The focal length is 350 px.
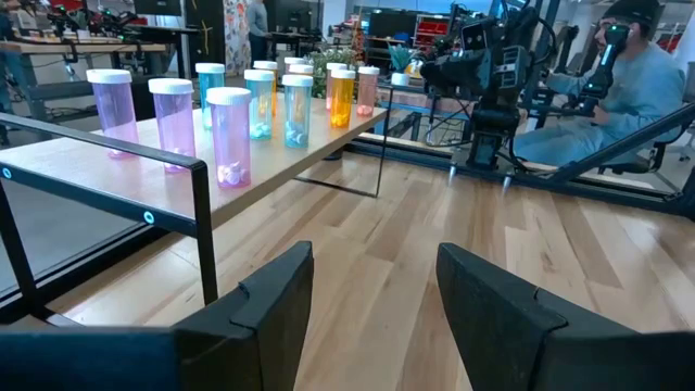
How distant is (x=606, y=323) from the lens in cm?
6.2

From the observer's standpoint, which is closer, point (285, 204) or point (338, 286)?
point (338, 286)

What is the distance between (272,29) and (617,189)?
19.309ft

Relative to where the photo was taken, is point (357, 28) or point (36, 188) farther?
point (357, 28)

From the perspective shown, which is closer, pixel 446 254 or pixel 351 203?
pixel 446 254

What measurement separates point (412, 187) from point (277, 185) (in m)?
0.422

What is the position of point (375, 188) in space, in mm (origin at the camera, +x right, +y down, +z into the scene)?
(46, -18, 633)

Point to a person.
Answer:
[636,92]

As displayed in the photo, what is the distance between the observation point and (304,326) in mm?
93

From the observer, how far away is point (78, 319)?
1.010 feet

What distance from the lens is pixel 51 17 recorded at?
2889mm

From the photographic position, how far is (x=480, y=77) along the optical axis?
0.572 m

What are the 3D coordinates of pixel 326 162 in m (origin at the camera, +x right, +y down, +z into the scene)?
(-0.049, -0.076, 0.740)

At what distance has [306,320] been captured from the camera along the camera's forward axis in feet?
0.310

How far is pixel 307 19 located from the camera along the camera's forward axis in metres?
5.396

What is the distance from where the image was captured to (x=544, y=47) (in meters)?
0.554

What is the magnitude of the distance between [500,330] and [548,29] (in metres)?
0.613

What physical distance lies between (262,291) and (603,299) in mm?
461
